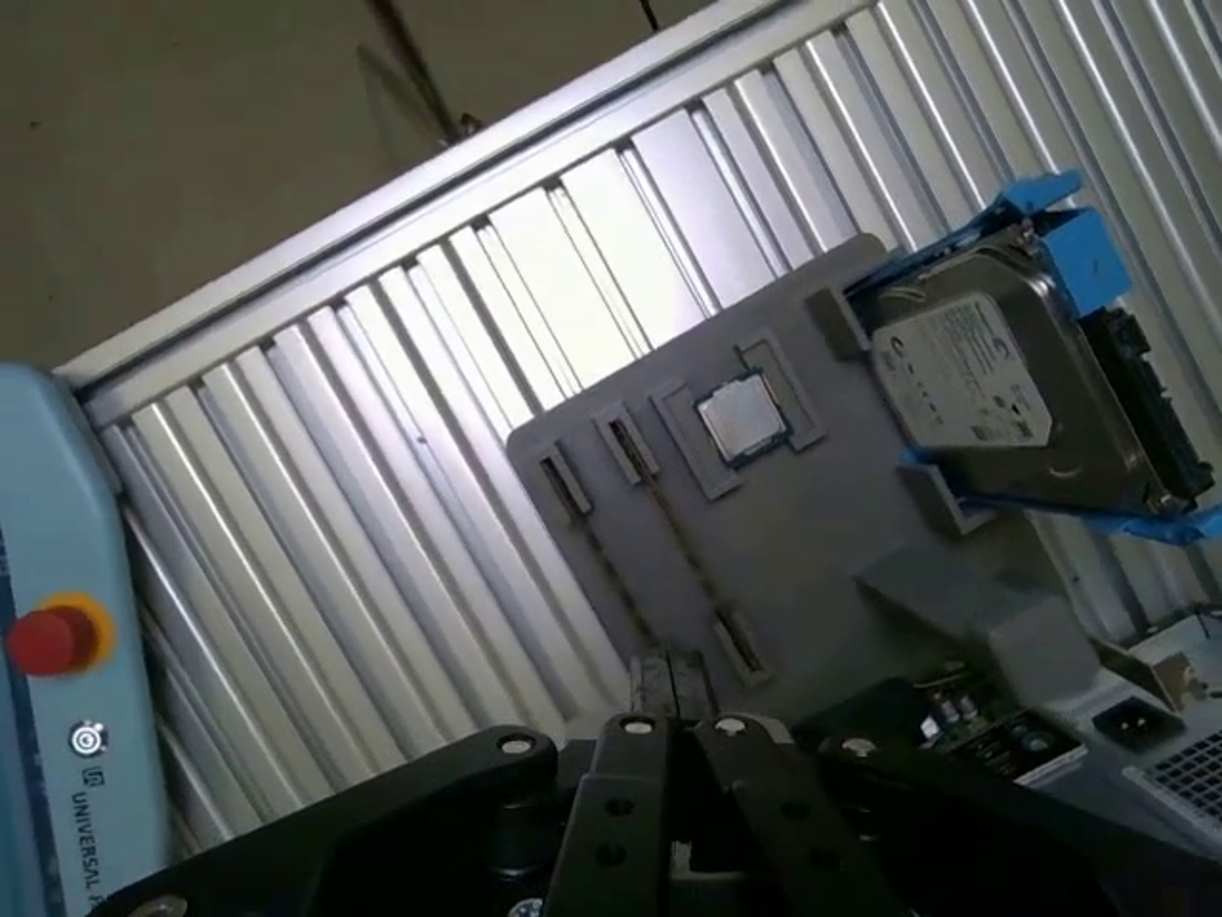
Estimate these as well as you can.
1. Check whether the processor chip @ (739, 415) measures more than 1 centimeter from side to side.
yes
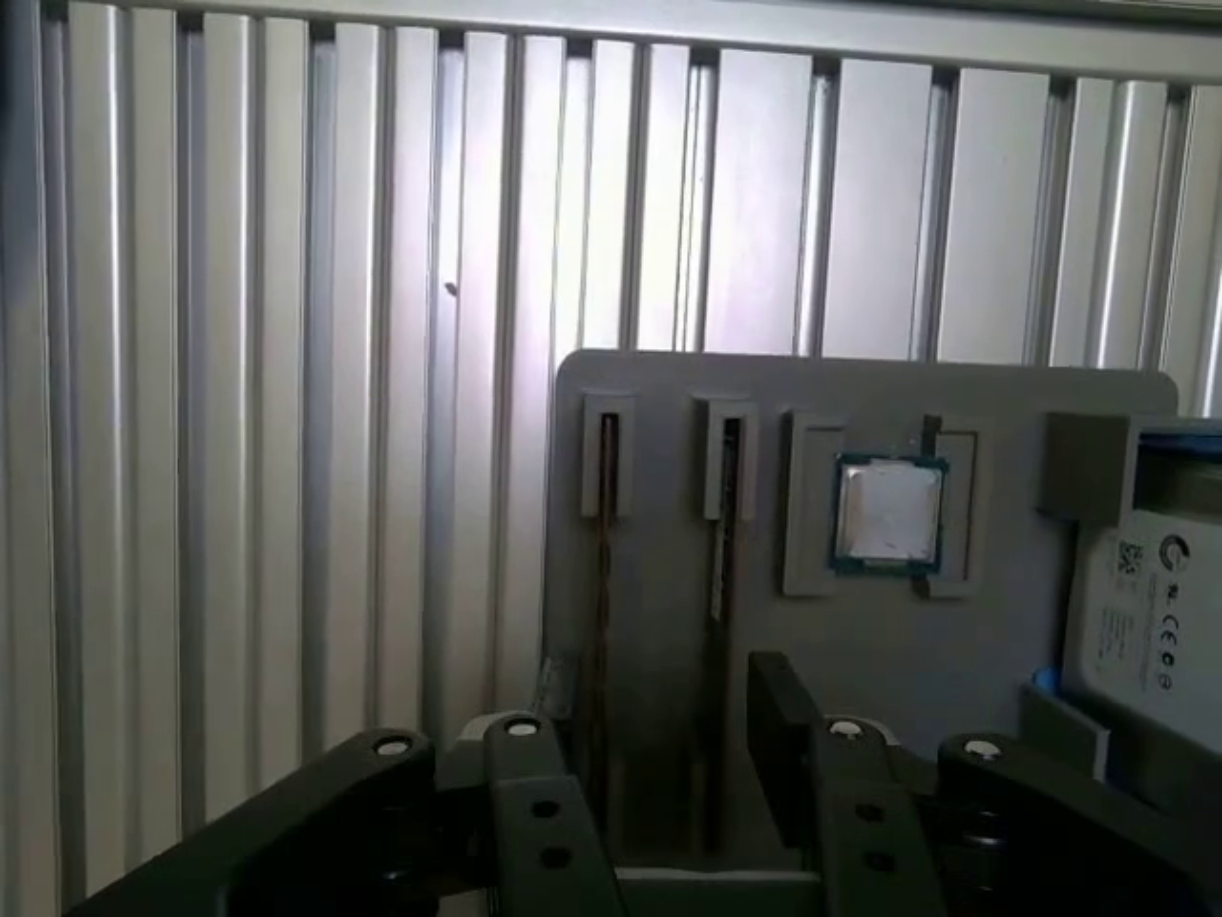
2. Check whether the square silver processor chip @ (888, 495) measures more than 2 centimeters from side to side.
yes
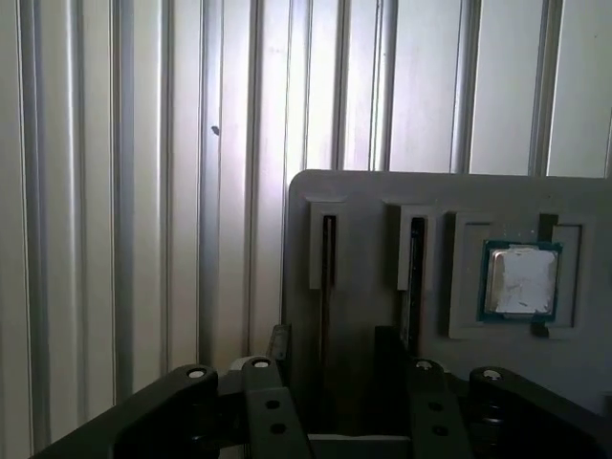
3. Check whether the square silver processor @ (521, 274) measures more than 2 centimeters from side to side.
yes
